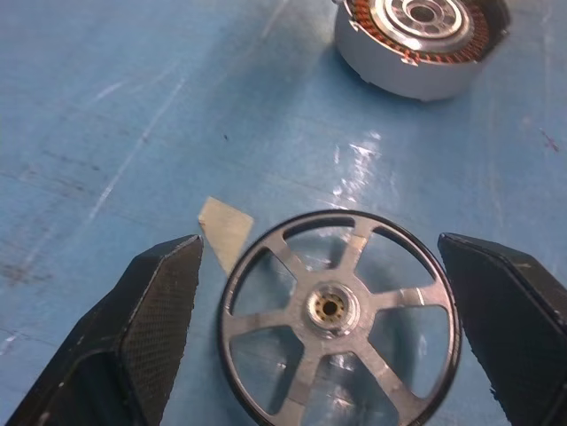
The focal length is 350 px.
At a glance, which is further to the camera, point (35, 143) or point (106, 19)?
point (106, 19)

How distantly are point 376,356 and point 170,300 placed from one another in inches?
2.80

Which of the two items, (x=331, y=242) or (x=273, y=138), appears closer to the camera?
(x=331, y=242)

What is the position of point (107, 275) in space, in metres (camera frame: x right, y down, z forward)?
(-0.077, 0.026, 0.152)

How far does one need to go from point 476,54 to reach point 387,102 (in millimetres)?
50

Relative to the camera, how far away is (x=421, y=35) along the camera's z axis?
186mm

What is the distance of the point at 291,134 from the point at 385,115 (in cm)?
5.7

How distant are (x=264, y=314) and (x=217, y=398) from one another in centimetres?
3.9

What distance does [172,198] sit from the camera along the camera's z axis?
168mm

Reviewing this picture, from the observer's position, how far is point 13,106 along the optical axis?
0.185 m

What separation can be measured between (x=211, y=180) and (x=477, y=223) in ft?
0.443

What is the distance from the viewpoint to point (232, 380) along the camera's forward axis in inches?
4.75

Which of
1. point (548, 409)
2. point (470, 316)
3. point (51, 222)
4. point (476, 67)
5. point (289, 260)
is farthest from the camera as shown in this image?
point (476, 67)

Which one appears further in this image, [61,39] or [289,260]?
[61,39]

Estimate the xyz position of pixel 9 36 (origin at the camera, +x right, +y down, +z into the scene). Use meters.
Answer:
(-0.163, -0.107, 0.204)

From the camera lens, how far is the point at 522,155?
19.6 cm

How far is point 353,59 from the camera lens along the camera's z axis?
0.638 feet

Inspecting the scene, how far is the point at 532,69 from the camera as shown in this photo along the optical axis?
0.746 feet

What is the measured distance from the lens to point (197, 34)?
0.212 metres

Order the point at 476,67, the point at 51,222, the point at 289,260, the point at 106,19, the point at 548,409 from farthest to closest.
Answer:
1. the point at 106,19
2. the point at 476,67
3. the point at 51,222
4. the point at 289,260
5. the point at 548,409

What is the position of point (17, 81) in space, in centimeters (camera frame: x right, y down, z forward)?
(-14.9, -7.6, 19.2)

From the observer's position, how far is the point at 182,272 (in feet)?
0.290

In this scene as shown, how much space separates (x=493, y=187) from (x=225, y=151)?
14.4 cm
